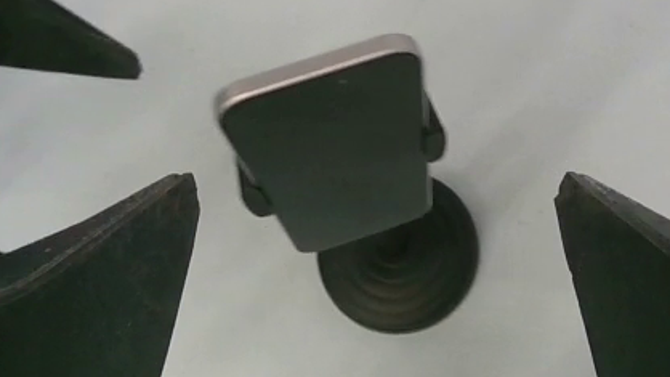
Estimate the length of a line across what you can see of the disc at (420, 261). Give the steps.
Actual size ≈ 10.5 cm
Edge pixels: (342, 310), (474, 228)
Size in the image = sqrt((474 - 342)^2 + (310 - 228)^2) = 155 px
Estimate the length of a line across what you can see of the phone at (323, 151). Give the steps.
Actual size ≈ 7.2 cm
Edge pixels: (244, 177), (429, 118)
Size in the image = sqrt((429 - 244)^2 + (177 - 118)^2) = 194 px
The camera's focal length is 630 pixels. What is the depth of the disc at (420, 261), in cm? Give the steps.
Depth = focal length * actual size / size in the image = 630 * 10.5 / 155 = 42.7 cm
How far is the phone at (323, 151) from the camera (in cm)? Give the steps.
Depth = focal length * actual size / size in the image = 630 * 7.2 / 194 = 23.4 cm
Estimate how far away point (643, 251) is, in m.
0.102
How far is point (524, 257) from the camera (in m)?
0.425
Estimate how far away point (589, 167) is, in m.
0.445
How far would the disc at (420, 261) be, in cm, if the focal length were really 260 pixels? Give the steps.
Depth = focal length * actual size / size in the image = 260 * 10.5 / 155 = 17.6 cm
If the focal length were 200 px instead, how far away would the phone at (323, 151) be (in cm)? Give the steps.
Depth = focal length * actual size / size in the image = 200 * 7.2 / 194 = 7.4 cm
